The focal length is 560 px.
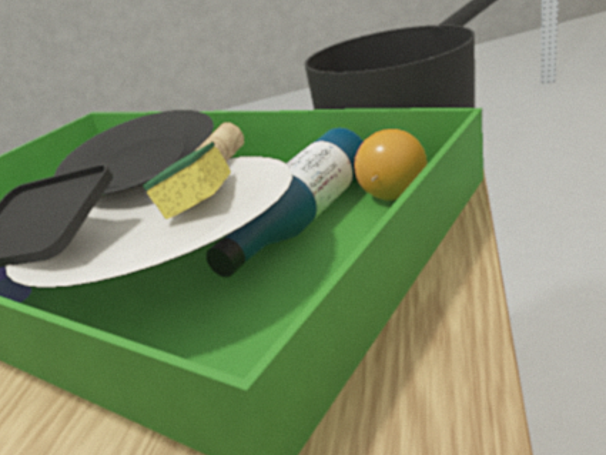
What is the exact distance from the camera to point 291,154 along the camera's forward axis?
70.5 centimetres

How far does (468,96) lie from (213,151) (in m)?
0.306

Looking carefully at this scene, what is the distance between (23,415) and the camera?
399mm

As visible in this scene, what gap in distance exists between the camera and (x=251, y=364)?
1.319 ft

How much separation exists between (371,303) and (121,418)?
0.190m

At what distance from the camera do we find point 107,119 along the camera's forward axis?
85.5cm

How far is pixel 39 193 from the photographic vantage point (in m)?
0.561

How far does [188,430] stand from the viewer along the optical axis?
336 millimetres

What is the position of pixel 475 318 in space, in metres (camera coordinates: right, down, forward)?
(0.122, 0.065, 0.409)

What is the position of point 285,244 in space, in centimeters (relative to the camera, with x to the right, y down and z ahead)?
(-1.7, 1.7, 54.4)

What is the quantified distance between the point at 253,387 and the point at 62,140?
2.219 feet

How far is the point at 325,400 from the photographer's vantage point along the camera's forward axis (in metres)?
0.352

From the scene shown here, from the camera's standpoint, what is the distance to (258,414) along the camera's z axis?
0.290 metres

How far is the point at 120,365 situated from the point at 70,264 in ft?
0.570

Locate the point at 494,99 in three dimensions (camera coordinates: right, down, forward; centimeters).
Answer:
(87.8, -59.1, 267.8)

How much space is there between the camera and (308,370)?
32.9cm
